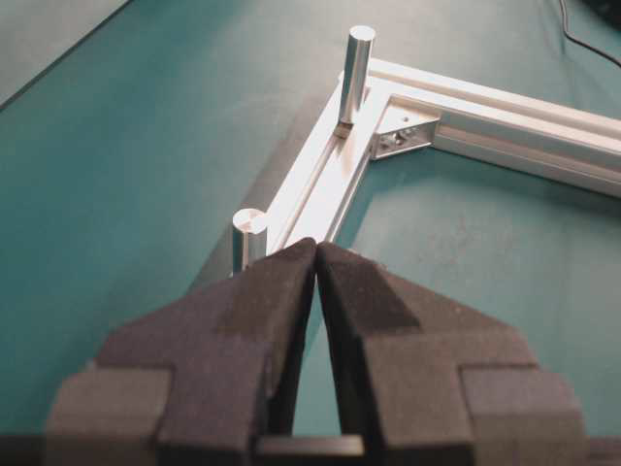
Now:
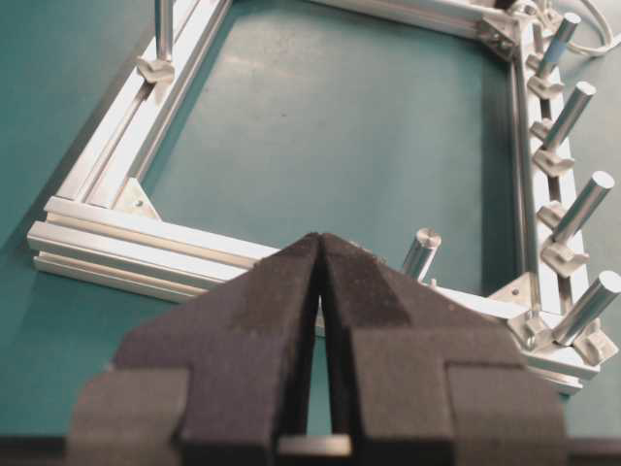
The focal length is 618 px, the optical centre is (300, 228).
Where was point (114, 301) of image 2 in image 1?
out of view
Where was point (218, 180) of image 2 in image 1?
out of view
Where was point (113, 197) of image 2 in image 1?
out of view
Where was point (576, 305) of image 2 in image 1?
out of view
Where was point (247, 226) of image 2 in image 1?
out of view
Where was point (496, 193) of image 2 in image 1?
out of view
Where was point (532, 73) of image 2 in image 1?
out of view
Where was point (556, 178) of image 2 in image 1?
out of view
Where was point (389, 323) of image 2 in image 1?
on the gripper
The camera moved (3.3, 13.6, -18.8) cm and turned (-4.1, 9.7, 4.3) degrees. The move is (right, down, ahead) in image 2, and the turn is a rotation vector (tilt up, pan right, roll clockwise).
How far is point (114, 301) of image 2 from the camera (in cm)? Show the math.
Match in image 1: out of view, so can't triangulate
Depth by eye ≈ 32.6 cm
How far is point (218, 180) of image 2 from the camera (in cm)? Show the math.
Match in image 1: out of view, so can't triangulate
Depth by eye ≈ 39.4 cm
